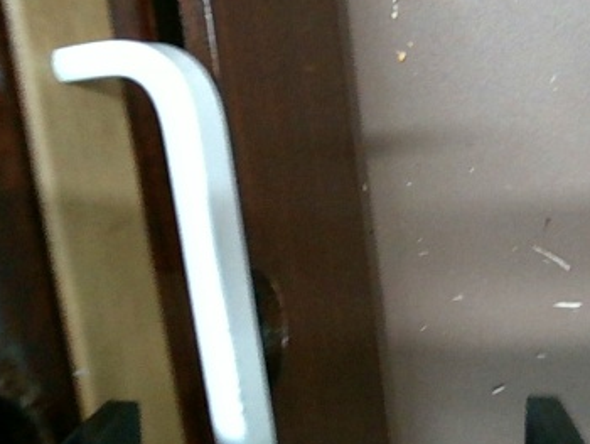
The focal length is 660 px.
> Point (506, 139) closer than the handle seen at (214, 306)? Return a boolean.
False
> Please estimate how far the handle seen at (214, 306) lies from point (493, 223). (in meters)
0.16 meters
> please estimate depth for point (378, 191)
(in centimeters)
29 centimeters
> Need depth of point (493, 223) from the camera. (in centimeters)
27 centimeters
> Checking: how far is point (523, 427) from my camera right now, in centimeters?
28 centimeters
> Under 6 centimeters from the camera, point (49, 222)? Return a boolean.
False
